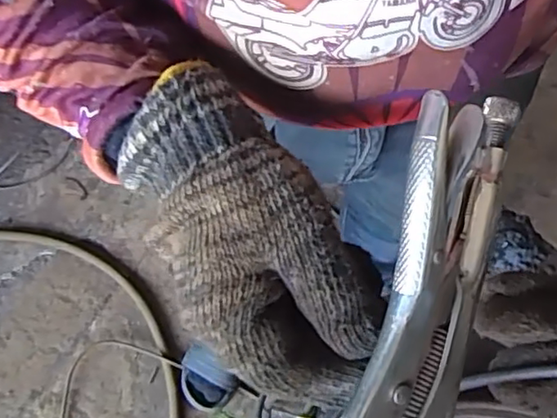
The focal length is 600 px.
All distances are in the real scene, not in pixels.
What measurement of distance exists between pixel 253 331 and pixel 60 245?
1103mm

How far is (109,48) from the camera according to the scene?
0.28 m

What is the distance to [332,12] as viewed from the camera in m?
0.26

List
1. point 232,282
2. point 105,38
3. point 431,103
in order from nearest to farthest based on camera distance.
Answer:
1. point 431,103
2. point 232,282
3. point 105,38

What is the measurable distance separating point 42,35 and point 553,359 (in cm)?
25.7

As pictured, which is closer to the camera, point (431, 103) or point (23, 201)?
point (431, 103)

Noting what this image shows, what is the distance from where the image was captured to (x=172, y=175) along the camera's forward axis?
0.28 m

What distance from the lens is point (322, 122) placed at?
0.35m

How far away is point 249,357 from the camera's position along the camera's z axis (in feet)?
0.84

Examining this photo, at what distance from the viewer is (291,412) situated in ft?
3.53

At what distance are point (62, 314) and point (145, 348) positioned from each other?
183mm

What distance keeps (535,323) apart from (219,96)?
6.73 inches

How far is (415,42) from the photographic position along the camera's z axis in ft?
0.89

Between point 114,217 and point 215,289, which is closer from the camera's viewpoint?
point 215,289

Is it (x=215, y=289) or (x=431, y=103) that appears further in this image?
(x=215, y=289)

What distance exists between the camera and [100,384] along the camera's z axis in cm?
114.8

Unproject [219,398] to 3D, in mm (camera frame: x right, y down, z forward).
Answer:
(-106, 350, 1097)

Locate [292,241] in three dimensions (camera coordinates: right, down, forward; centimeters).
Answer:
(0.7, 1.4, 25.6)

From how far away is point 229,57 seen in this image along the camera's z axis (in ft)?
1.01

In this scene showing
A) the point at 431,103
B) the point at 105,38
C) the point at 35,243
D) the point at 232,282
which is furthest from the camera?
the point at 35,243

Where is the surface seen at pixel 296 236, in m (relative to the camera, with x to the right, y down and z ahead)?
(0.008, 0.012, 0.256)

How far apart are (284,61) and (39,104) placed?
0.382 feet

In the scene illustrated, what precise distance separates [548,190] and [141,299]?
88.6cm
